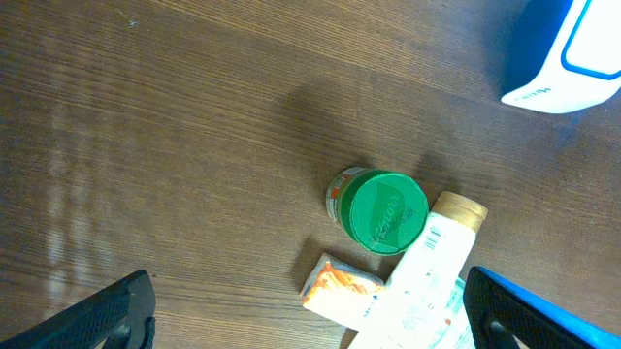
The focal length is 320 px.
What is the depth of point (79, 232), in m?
0.283
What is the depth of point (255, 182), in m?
0.309
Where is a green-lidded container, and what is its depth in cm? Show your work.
Location: (375, 199)
Endpoints: (350, 235), (407, 176)
Apparent size = sqrt((407 - 350)^2 + (235 - 176)^2) = 82 px
True size: about 6.4 cm
Distance from the camera = focal length * true size / apparent size = 320 * 6.4 / 82 = 25.0 cm
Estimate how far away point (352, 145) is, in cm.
32.6
